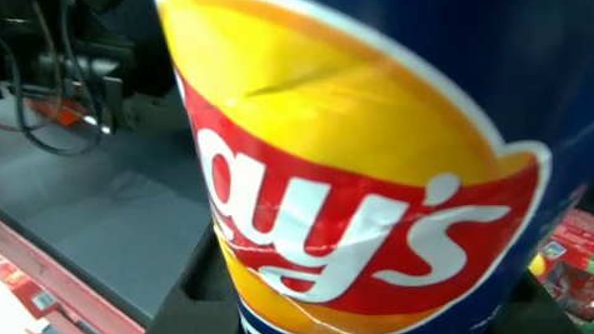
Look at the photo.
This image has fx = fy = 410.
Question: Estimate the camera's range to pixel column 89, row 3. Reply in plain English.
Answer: From the viewpoint of this photo, pixel column 89, row 3 is 33.0 cm away.

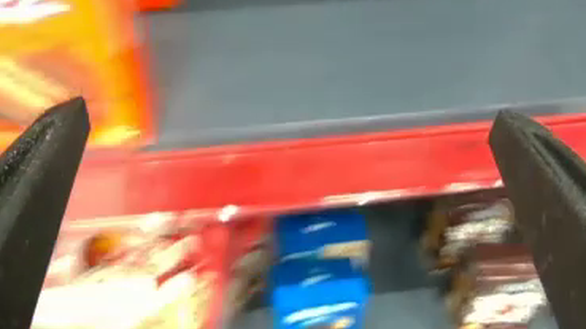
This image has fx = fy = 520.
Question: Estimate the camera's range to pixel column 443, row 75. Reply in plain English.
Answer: From the viewpoint of this photo, pixel column 443, row 75 is 32.2 cm away.

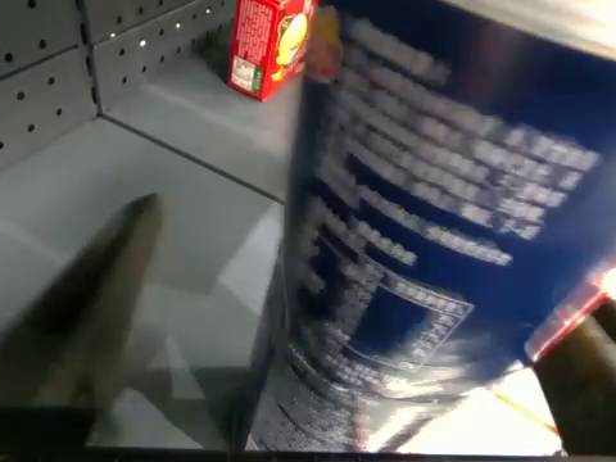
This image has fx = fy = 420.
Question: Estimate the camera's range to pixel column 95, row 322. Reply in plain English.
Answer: From the viewpoint of this photo, pixel column 95, row 322 is 8.3 cm away.

